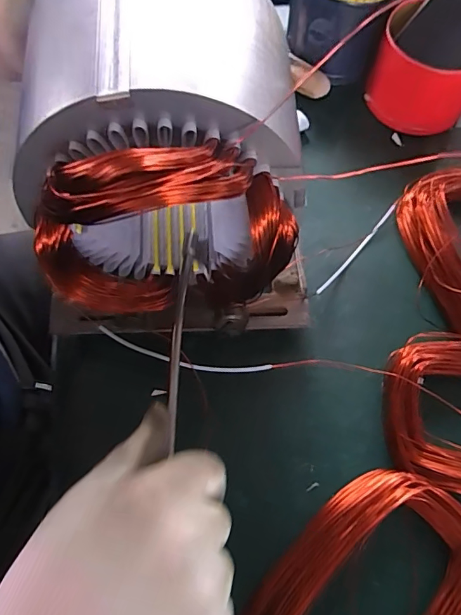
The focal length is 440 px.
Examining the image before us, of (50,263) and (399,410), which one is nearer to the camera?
(50,263)

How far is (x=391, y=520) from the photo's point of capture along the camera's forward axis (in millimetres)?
299

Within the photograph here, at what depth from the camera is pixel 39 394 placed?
0.49 m

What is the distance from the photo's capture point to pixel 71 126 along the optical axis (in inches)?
8.46

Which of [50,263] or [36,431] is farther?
[36,431]

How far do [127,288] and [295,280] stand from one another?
5.29 inches

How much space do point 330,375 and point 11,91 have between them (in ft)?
5.28

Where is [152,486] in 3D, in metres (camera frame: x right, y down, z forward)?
(-0.033, 0.076, 0.178)

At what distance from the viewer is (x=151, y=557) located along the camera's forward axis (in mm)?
156

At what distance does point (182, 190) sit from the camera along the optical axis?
208 millimetres

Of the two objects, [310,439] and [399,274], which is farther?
[399,274]

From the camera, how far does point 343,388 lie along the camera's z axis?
1.165ft

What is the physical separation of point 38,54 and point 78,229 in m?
0.10

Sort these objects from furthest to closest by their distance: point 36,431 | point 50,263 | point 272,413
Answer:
point 36,431 > point 272,413 > point 50,263

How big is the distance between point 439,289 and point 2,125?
5.086 ft

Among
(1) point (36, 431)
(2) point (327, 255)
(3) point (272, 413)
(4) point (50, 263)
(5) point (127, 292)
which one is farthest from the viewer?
(1) point (36, 431)

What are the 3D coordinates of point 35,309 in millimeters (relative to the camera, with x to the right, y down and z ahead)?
(-230, 8, 539)

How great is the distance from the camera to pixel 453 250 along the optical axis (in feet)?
1.32

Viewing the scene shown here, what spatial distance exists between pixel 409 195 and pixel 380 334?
14.8 cm

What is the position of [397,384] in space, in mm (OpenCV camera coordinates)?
(129, 61, 332)

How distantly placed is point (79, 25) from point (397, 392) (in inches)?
12.11

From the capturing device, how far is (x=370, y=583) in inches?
11.05

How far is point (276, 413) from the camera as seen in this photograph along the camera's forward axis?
33.5 cm
